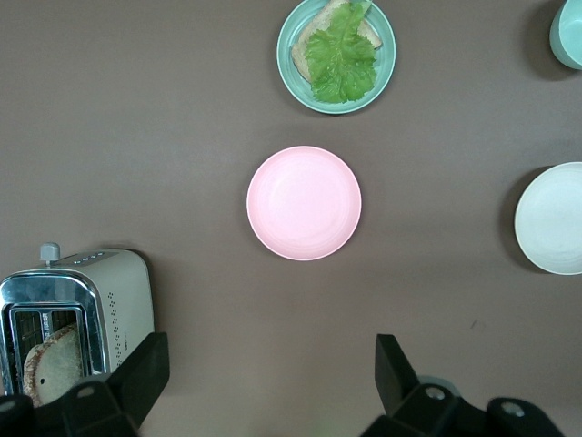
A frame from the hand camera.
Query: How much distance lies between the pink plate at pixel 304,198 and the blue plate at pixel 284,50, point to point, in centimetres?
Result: approximately 25.3cm
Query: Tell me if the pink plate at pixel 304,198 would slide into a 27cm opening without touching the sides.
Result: yes
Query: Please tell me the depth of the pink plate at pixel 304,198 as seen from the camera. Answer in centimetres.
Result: approximately 63.5cm
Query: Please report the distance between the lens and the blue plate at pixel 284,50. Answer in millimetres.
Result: approximately 595mm
